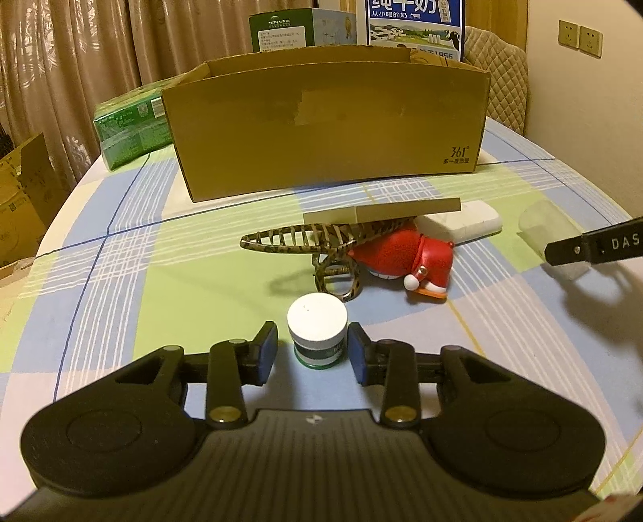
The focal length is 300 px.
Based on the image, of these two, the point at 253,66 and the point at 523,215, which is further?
the point at 253,66

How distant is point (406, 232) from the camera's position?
18.1 centimetres

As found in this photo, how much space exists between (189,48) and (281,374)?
59.51 inches

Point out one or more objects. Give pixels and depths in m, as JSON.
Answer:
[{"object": "white oblong case", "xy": [466, 223], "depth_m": 0.227}, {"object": "open cardboard box", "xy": [322, 133], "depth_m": 0.270}, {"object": "small white-lidded jar", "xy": [318, 335], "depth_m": 0.135}, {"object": "flat tan slab", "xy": [382, 211], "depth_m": 0.165}]

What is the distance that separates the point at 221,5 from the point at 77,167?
1128mm

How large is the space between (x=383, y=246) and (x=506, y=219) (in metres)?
0.17

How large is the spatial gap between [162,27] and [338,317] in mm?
1508

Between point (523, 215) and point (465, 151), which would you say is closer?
point (523, 215)

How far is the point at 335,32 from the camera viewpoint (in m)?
0.47

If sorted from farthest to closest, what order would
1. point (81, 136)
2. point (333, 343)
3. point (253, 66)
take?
point (81, 136) > point (253, 66) > point (333, 343)

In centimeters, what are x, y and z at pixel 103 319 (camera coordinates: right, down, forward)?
(-16.8, 5.0, 19.3)

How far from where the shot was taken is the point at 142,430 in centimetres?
4.9

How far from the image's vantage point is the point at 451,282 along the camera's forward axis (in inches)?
7.94

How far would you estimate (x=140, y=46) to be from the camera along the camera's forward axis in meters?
0.92

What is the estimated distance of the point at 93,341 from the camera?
0.18 metres

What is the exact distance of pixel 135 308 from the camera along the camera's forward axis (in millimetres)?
201

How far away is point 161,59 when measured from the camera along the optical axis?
1042mm

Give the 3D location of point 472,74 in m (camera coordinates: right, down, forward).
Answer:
(0.162, -0.185, 0.235)
